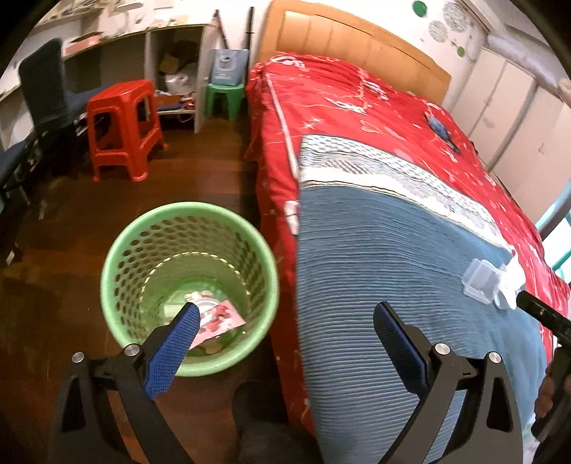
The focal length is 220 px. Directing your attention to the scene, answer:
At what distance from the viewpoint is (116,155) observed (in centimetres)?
76.0

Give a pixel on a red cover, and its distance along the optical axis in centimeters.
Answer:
(357, 100), 77.2 centimeters

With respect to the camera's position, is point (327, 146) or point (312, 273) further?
point (327, 146)

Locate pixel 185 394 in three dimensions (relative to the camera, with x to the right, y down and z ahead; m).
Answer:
(-0.284, 0.435, 0.471)

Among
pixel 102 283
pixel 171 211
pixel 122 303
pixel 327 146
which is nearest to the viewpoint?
pixel 102 283

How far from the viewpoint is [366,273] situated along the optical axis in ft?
0.74

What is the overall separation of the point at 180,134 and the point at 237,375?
136.7 centimetres

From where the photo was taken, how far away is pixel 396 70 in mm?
1225

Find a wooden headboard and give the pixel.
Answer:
(350, 39)

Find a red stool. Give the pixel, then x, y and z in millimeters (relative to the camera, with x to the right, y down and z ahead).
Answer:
(121, 129), at (-722, -503, 673)

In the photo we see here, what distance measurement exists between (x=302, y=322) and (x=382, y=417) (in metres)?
0.13

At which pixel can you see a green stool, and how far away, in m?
(232, 92), 1.248 m

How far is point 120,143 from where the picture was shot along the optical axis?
0.80m

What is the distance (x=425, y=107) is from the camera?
1109mm

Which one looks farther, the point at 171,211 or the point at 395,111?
the point at 395,111

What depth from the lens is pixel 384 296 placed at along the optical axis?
20.6cm

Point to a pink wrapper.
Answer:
(223, 318)

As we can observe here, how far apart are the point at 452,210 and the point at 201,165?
1.10 metres

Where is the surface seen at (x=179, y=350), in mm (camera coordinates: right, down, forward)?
(-47, 48, 82)

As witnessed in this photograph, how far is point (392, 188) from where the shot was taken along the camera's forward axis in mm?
333

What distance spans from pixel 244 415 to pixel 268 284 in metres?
0.42

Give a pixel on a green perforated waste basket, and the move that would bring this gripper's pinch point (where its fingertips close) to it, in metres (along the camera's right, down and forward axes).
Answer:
(125,246), offset (-0.252, -0.028, 0.151)

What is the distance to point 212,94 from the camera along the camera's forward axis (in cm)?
123.0
